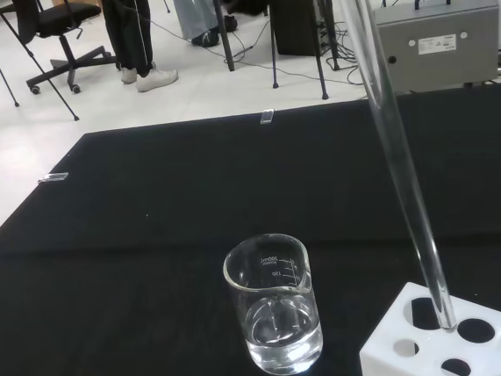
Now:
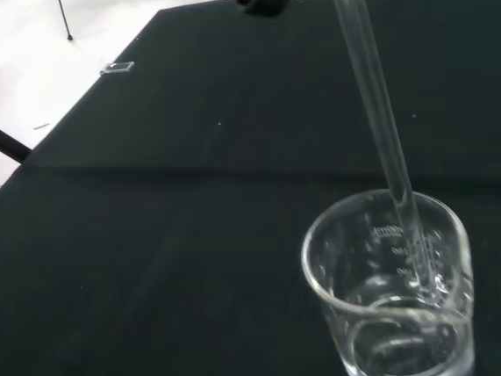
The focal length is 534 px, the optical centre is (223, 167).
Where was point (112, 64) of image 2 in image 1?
[48, 175]
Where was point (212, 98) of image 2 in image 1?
[139, 198]
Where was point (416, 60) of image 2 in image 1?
[282, 170]
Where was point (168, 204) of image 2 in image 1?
[112, 272]
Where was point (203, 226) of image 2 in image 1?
[142, 284]
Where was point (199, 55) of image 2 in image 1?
[124, 167]
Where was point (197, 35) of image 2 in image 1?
[121, 153]
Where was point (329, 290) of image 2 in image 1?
[238, 294]
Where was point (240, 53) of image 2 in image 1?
[158, 165]
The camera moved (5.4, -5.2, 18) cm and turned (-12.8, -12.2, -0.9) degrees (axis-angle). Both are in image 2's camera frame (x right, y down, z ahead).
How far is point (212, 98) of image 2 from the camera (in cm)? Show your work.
Same point in image 1: (139, 198)
Lens distortion: small
Without the rotation = (139, 198) rotated by (12.8, 12.2, 0.9) degrees = (254, 77)
Parallax in x = 254 - 212 = 42 px
Pixels from centre = 254 - 223 = 31 px
Depth = (focal length × move right - pixels from centre × move ahead) / parallax = (534 × 5.4 - 31 × 18) / 42 = (2883.6 - 558) / 42 = 2325.6 / 42 = 55.4 cm
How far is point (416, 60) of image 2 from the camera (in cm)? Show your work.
Same point in image 1: (282, 170)
Lens distortion: small
Without the rotation = (282, 170) rotated by (12.8, 12.2, 0.9) degrees = (406, 47)
Parallax in y = 47 - 60 = -13 px
Pixels from centre = 47 - 167 = -120 px
Depth = (focal length × move down - pixels from centre × move ahead) / parallax = (534 × (-5.2) - (-120) × 18) / (-13) = (-2776.8 - (-2160)) / (-13) = -616.8 / (-13) = 47.4 cm
